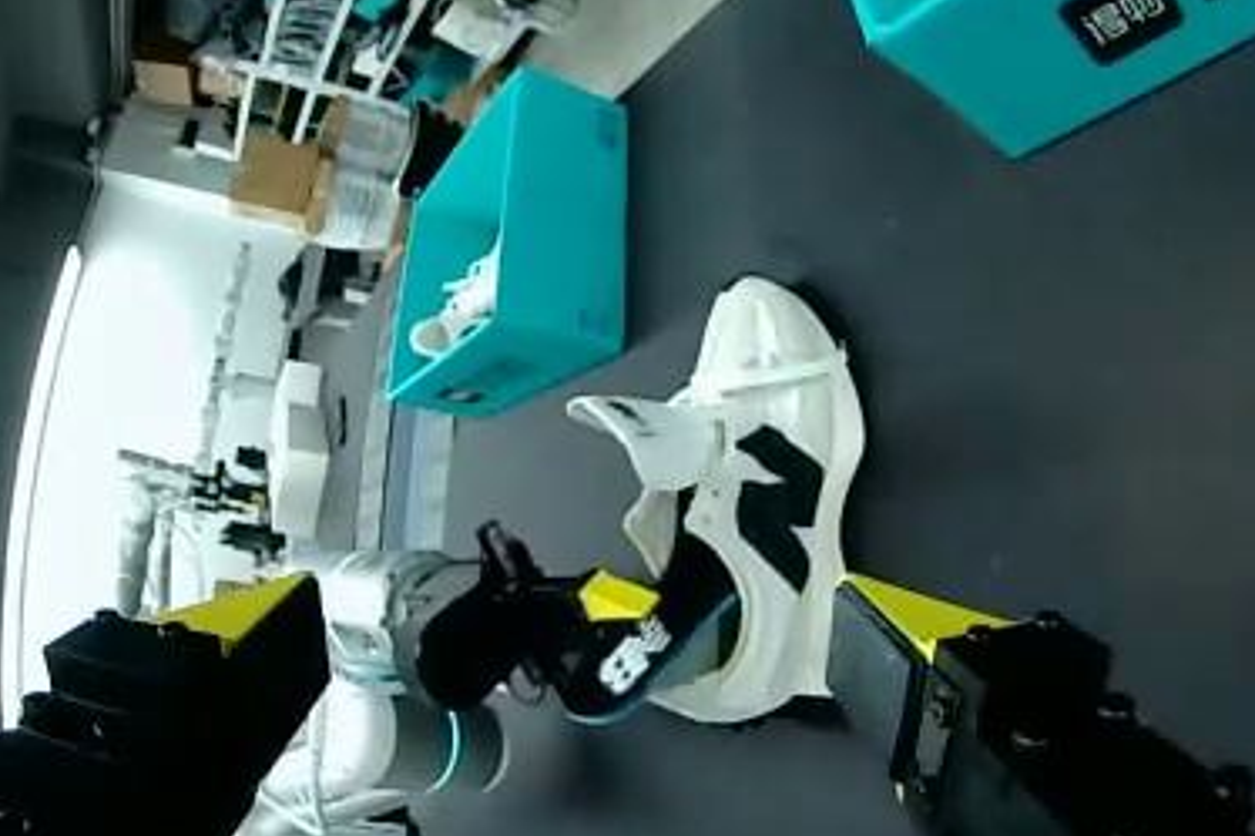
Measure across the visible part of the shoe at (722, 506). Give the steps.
Real size: about 14.5 cm
Opposite edges: (628, 534), (857, 468)
Size in the image = sqrt((857 - 628)^2 + (534 - 468)^2) = 238 px
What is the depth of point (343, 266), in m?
4.012
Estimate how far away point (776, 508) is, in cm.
38.3
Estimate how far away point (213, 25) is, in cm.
320.7
